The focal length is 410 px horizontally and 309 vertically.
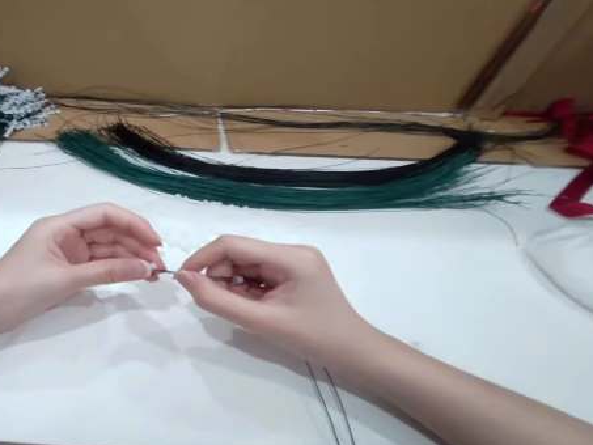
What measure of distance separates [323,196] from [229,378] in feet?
0.889

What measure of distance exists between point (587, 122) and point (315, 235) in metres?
0.493

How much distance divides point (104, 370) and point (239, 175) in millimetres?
305

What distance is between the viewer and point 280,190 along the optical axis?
451 millimetres

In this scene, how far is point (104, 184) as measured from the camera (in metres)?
0.387

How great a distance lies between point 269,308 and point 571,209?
423 mm

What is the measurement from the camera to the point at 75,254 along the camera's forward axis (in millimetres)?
237

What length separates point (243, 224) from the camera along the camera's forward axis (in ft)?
1.275

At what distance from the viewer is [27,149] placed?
0.417m

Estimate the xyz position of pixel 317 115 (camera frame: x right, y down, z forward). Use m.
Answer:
(0.026, -0.204, 0.652)

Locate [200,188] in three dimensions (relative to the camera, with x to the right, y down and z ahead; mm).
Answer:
(-92, -46, 415)

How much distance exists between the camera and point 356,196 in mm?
475

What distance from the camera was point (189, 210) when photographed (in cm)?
38.6

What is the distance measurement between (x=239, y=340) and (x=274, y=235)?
13.9cm

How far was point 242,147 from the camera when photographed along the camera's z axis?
0.526 m

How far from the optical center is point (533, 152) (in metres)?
0.650

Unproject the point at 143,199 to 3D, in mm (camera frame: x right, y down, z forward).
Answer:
(-142, -32, 384)
